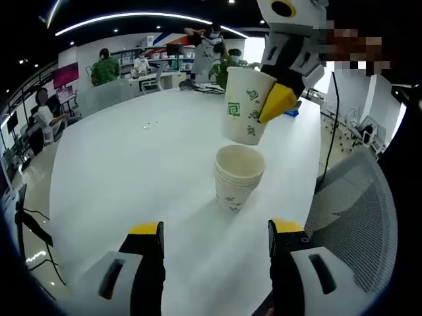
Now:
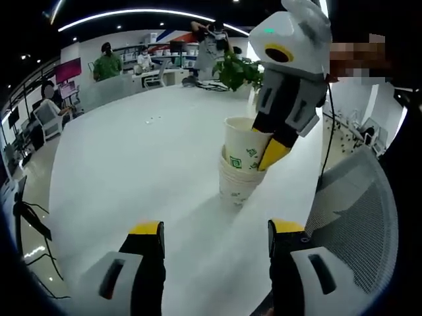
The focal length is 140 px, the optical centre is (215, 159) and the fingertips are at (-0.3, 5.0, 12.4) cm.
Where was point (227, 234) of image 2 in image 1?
[226, 236]
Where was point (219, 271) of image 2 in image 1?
[218, 273]
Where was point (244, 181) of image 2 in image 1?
[240, 186]
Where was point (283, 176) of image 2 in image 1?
[280, 178]
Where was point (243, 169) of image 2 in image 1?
[239, 173]
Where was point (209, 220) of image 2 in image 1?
[207, 224]
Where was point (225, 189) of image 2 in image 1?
[221, 194]
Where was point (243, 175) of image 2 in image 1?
[239, 180]
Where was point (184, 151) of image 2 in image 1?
[181, 156]
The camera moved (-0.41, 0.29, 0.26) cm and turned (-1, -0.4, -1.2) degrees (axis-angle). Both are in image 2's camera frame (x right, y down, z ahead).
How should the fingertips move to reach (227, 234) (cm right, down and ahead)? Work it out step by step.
In image 1: (226, 236)
Lens distortion: too large to triangulate
Depth ≈ 20.8 cm
Right of the camera ≈ 2.1 cm
Down from the camera ≈ 12.4 cm
From the fingertips = (right, down, depth) - fingertips = (2.1, 12.4, 20.8) - (-0.3, 5.0, 12.4) = (2.4, 7.4, 8.4) cm
Is that point where the fingertips would close? no
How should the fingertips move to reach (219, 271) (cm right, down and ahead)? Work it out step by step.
In image 1: (218, 273)
Lens distortion: too large to triangulate
Depth ≈ 15.7 cm
Right of the camera ≈ 0.6 cm
Down from the camera ≈ 16.6 cm
From the fingertips = (right, down, depth) - fingertips = (0.6, 16.6, 15.7) - (-0.3, 5.0, 12.4) = (0.9, 11.6, 3.3) cm
Is that point where the fingertips would close? no
